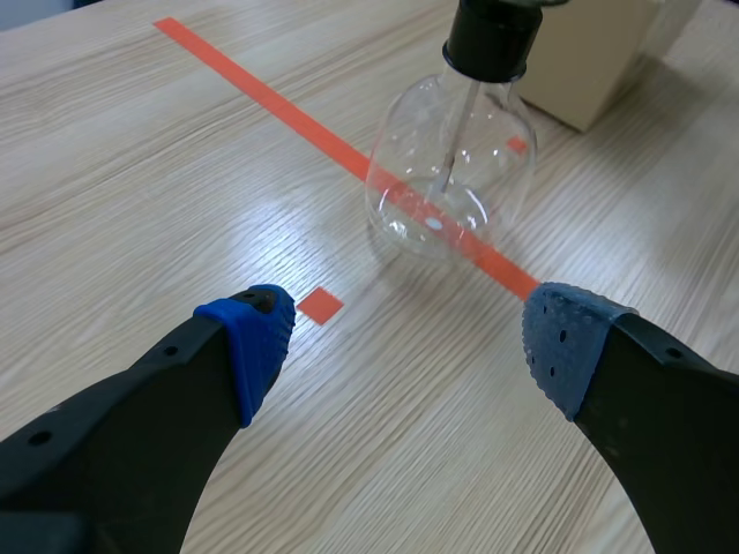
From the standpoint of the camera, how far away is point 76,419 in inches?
2.66

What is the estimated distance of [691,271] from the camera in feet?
0.985

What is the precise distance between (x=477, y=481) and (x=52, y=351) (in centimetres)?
22.5

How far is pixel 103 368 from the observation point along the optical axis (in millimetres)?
230

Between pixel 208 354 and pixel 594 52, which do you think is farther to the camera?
pixel 594 52

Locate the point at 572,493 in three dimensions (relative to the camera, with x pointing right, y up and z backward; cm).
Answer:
(9.6, -10.1, -21.8)

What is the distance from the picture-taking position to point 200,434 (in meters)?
0.093

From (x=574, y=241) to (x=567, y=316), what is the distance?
0.724ft

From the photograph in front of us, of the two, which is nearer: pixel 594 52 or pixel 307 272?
pixel 307 272

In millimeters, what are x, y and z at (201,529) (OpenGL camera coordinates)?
(-75, -106, -196)

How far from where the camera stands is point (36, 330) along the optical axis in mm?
238

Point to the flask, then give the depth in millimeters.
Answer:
(450, 173), 227 millimeters

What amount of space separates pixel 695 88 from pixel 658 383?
474mm

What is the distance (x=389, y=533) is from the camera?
0.662ft

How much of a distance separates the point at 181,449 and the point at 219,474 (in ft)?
0.451

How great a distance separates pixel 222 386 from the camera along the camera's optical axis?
0.099 metres

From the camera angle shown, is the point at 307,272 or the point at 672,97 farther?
the point at 672,97

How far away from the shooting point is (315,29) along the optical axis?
1.383ft
